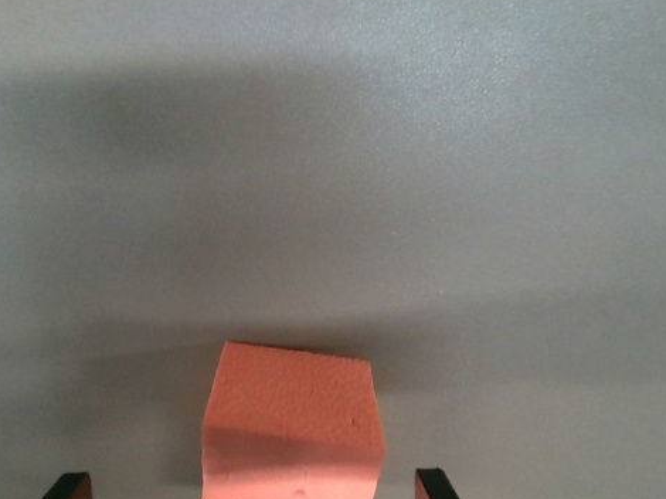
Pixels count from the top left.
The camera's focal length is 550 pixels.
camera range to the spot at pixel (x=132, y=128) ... 19.6 cm.
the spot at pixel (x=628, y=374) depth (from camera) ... 23.0 cm.
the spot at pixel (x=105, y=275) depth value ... 21.1 cm.
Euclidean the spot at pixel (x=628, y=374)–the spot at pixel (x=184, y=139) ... 19.9 cm.
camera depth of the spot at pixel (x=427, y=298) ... 21.8 cm.
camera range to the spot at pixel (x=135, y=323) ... 21.7 cm.
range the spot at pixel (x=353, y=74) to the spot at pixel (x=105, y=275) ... 12.1 cm.
